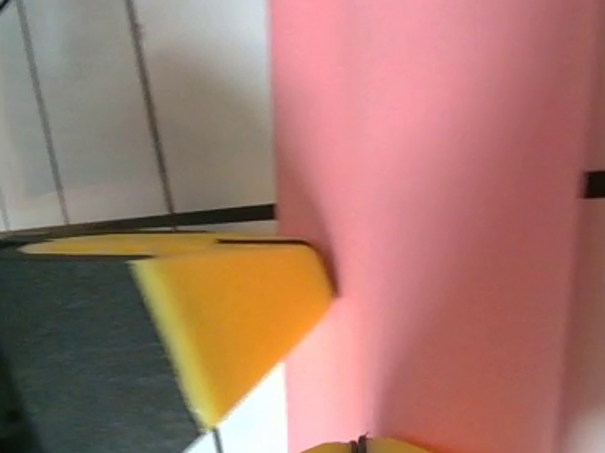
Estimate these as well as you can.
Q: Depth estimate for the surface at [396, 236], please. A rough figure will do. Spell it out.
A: twelve centimetres
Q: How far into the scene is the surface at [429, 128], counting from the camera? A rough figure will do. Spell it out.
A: eleven centimetres
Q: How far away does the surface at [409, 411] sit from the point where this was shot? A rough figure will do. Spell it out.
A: twelve centimetres
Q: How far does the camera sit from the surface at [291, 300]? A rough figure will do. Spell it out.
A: thirteen centimetres
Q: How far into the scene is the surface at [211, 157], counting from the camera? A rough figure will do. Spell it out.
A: eighteen centimetres
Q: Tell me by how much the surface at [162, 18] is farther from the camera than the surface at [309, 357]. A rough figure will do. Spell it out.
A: three centimetres
